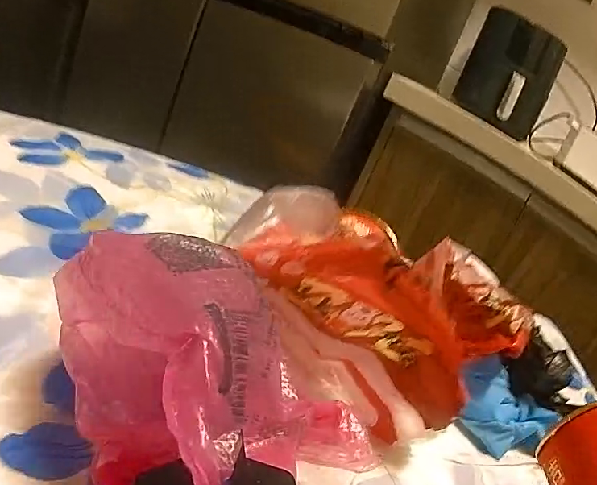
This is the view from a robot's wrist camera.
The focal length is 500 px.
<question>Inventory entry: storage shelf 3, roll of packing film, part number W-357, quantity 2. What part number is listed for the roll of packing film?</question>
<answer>W-357</answer>
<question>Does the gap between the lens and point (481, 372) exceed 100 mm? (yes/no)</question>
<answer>yes</answer>
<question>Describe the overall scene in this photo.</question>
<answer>Several crumpled plastic bags in different colours are piled on a table in what looks like a kitchen. Behind the table are dark panels and a wood-fronted cabinet with a pale countertop. The view is tilted.</answer>
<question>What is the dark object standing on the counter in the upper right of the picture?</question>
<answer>It is a dark kitchen appliance with a light handle on its front, which looks like an air fryer.</answer>
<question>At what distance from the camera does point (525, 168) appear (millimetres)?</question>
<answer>862 mm</answer>
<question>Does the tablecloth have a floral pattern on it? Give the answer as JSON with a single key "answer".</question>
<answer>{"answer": "yes"}</answer>
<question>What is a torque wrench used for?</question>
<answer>A torque wrench is used to tighten a nut or bolt to a specific torque.</answer>
